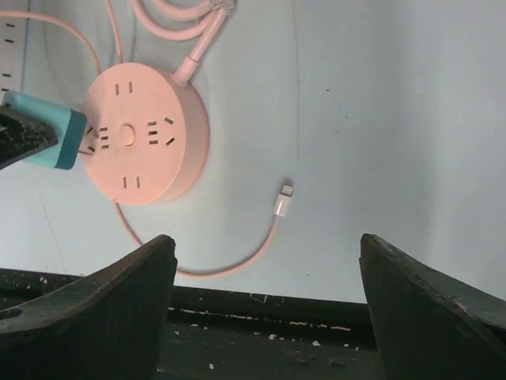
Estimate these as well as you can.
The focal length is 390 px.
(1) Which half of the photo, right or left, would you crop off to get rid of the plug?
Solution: left
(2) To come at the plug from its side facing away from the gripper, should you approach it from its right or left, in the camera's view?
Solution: left
